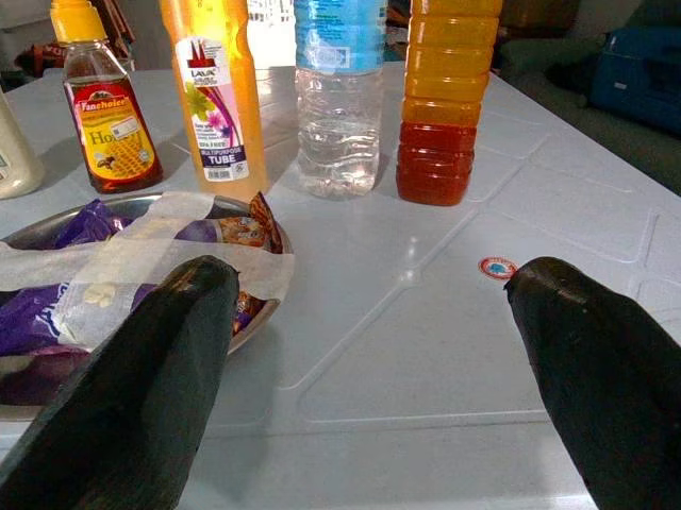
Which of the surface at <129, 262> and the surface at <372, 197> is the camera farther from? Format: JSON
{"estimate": "surface at <372, 197>"}
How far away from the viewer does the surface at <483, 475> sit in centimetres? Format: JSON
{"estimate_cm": 15.1}
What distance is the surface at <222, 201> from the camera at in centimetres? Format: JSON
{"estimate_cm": 25.0}
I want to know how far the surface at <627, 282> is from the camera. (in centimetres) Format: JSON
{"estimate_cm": 24.1}
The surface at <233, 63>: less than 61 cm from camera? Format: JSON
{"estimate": true}
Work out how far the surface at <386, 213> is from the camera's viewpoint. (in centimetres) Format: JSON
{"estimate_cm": 31.6}
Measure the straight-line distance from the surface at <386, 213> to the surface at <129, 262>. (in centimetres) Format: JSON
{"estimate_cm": 18.1}
